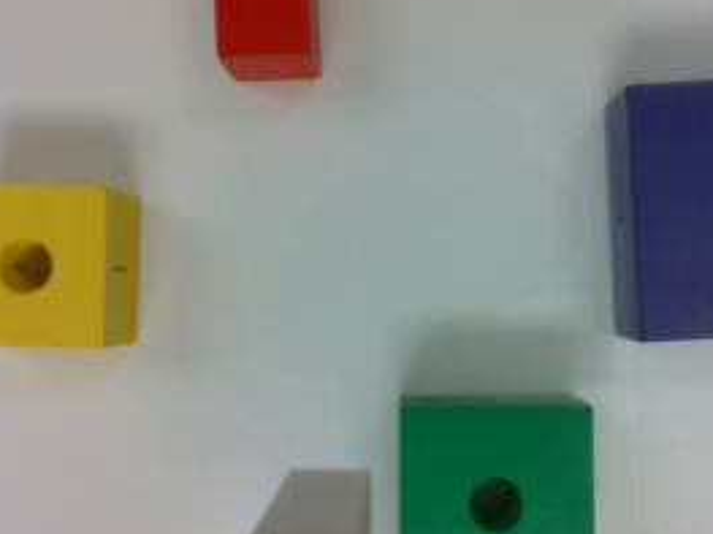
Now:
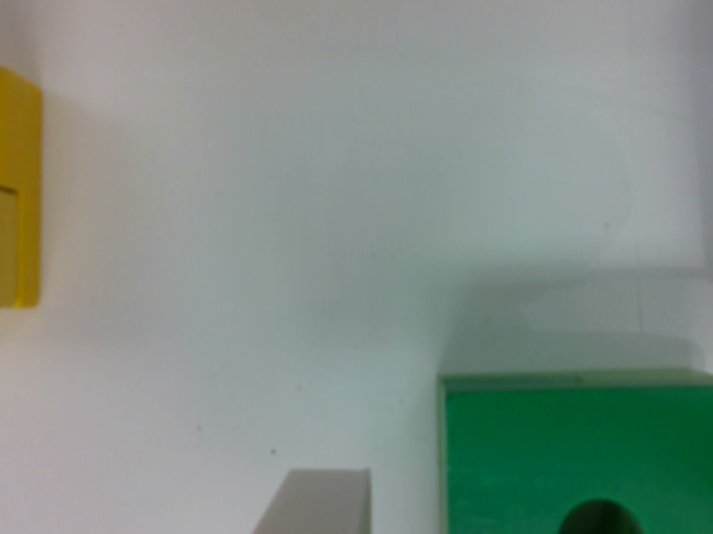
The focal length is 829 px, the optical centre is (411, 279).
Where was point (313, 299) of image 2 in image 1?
[317, 341]
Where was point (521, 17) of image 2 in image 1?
[461, 154]
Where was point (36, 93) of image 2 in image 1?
[137, 201]
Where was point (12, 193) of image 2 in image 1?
[122, 270]
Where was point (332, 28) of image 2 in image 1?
[333, 160]
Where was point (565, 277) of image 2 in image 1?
[487, 329]
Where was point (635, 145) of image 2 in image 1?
[536, 241]
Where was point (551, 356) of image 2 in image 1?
[477, 382]
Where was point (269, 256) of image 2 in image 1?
[288, 311]
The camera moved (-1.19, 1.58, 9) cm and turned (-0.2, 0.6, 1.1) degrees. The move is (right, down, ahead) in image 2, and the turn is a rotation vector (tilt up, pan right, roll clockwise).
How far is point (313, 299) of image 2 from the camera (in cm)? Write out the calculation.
In image 1: (317, 341)
Lens distortion: small
Without the rotation = (317, 341) rotated by (0.2, -0.6, -1.1) degrees = (309, 340)
Parallax in y = 340 - 299 = 41 px
Pixels from centre = 340 - 279 = 61 px
Depth = (focal length * move down - pixels from centre * move ahead) / parallax = (829 * 1.58 - 61 * 9) / 41 = (1309.82 - 549) / 41 = 760.82 / 41 = 18.6 cm
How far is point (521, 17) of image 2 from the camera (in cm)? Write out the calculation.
In image 1: (461, 154)
Lens distortion: small
Without the rotation = (461, 154) rotated by (0.2, -0.6, -1.1) degrees = (450, 150)
Parallax in y = 150 - 17 = 133 px
Pixels from centre = 150 - 279 = -129 px
Depth = (focal length * move down - pixels from centre * move ahead) / parallax = (829 * 1.58 - (-129) * 9) / 133 = (1309.82 - (-1161)) / 133 = 2470.82 / 133 = 18.6 cm
